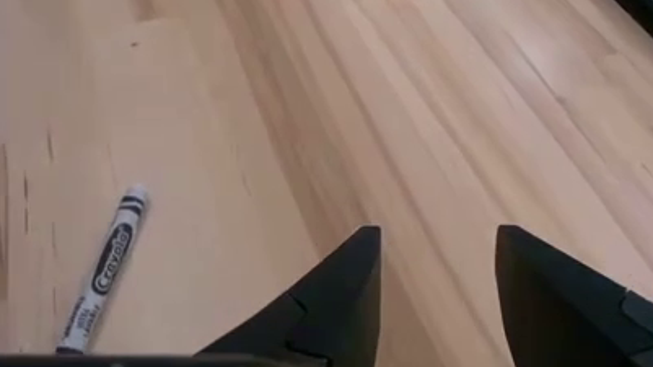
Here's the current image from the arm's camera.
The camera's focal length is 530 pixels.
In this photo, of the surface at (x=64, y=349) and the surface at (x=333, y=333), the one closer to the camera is the surface at (x=333, y=333).
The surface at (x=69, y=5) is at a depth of 0.295 meters.
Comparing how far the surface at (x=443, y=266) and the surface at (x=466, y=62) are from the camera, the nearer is the surface at (x=443, y=266).
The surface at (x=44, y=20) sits 0.288 meters from the camera.
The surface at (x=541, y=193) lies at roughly 0.253 meters from the camera.
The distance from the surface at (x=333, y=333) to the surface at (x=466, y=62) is 0.267 meters.
